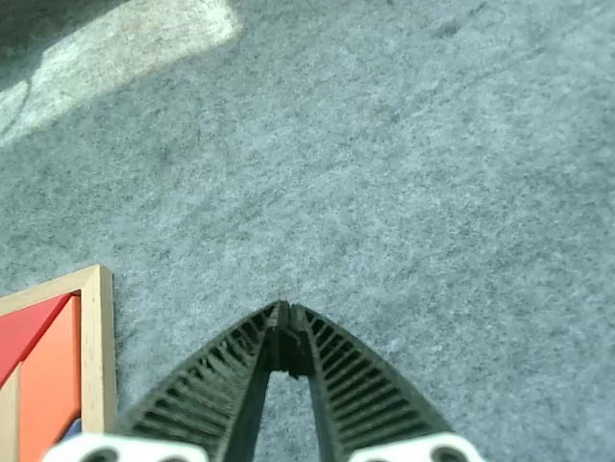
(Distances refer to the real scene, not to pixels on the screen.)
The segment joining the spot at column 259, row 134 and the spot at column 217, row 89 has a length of 4.2 cm.
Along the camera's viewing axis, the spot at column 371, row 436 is 7.9 cm out.
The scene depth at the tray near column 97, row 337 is 17.7 cm.
